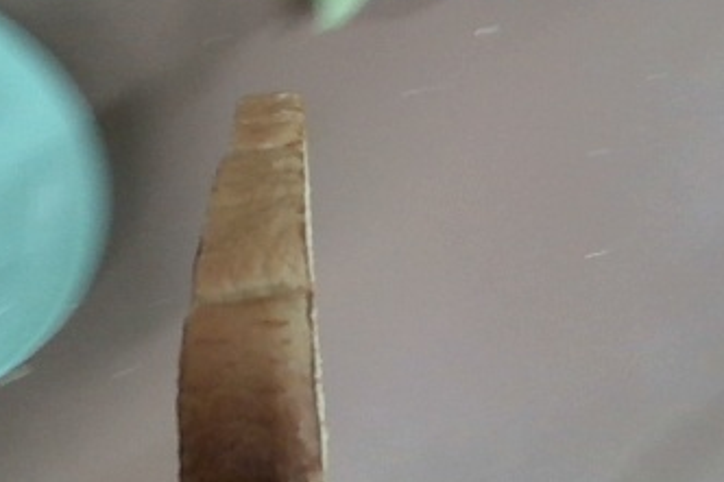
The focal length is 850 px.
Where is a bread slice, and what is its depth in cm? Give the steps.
Position in the image: (251, 452)
Edge pixels: (179, 418), (321, 408)
Size in pixels = sqrt((321 - 179)**2 + (418 - 408)**2) = 142 px
True size ~ 1.9 cm
Distance from the camera = focal length * true size / size in pixels = 850 * 1.9 / 142 = 11.4 cm
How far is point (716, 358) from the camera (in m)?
0.685
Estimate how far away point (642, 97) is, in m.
0.547
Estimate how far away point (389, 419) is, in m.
0.557
